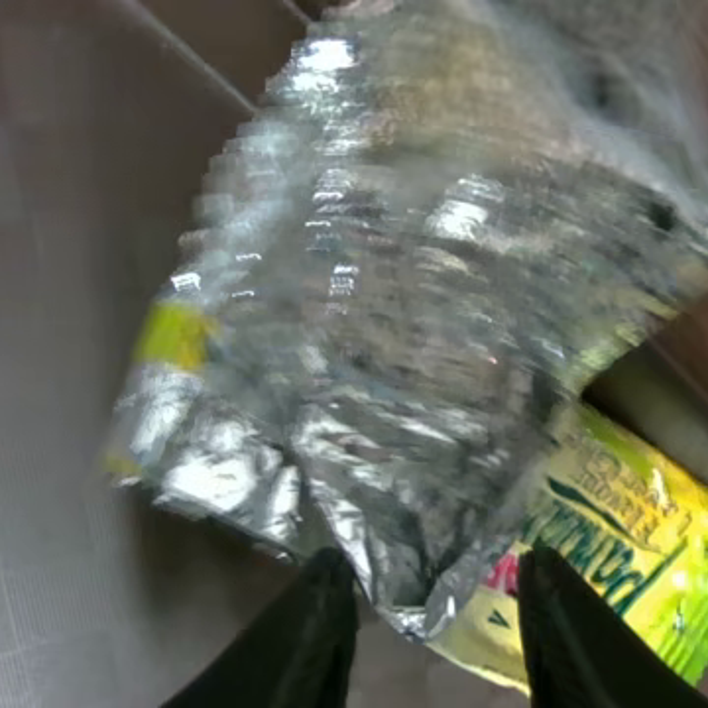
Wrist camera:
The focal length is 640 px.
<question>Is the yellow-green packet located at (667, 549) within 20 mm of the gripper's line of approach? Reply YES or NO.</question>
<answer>NO.</answer>
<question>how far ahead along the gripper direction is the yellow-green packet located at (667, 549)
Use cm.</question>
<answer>About 2.3 cm.</answer>
